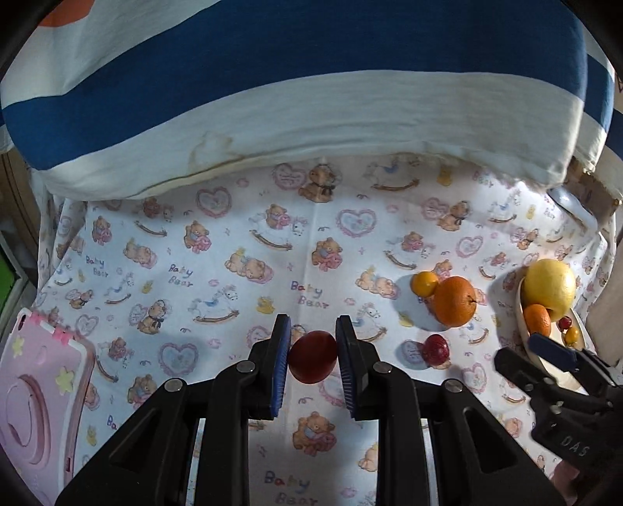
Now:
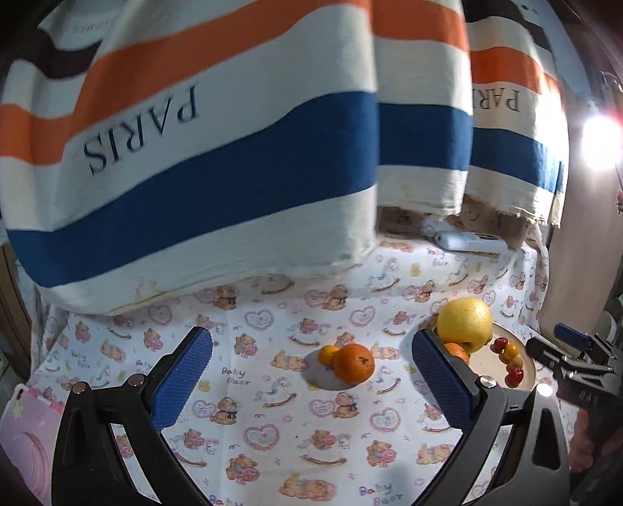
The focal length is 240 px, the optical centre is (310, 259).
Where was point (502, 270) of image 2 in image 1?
[582, 247]
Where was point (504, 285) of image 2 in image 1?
[578, 263]
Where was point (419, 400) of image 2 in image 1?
hidden
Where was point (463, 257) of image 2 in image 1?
[565, 218]
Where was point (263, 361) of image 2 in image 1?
[346, 277]
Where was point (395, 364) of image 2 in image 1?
[483, 312]
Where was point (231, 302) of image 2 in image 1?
[326, 193]
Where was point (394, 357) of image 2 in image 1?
[482, 303]
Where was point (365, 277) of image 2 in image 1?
[490, 201]
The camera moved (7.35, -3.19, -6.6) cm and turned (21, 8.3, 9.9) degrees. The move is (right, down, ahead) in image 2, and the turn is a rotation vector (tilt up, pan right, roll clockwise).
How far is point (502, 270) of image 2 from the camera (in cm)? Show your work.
In image 1: (582, 247)
Lens distortion: too large to triangulate
Depth: about 33.2 cm
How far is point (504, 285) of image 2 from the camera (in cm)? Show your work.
In image 1: (578, 263)
Lens distortion: too large to triangulate
Depth: about 34.4 cm
